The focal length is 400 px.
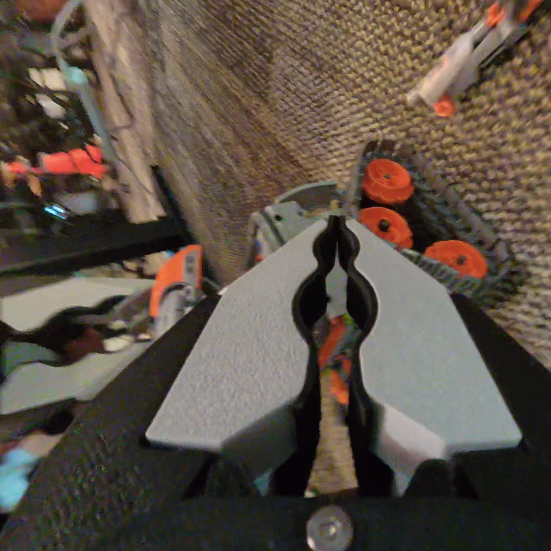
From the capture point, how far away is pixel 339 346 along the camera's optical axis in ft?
0.791

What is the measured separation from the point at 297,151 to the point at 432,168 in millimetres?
200

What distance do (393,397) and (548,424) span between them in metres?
0.026

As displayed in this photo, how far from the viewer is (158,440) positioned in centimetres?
6.9

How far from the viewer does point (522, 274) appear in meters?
0.210

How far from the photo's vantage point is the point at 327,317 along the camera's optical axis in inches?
8.39

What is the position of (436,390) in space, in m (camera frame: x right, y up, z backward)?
(0.030, -0.021, -0.069)

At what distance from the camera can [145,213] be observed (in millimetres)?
1833

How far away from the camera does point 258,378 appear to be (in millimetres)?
76

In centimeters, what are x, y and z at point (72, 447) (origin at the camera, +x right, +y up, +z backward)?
(-3.1, -2.7, -7.0)

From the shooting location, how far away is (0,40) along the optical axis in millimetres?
2122

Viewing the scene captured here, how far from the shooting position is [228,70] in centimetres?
54.8

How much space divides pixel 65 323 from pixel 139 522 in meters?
0.249

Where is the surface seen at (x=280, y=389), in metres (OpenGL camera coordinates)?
(0.002, -0.021, -0.073)

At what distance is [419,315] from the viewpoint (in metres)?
0.085
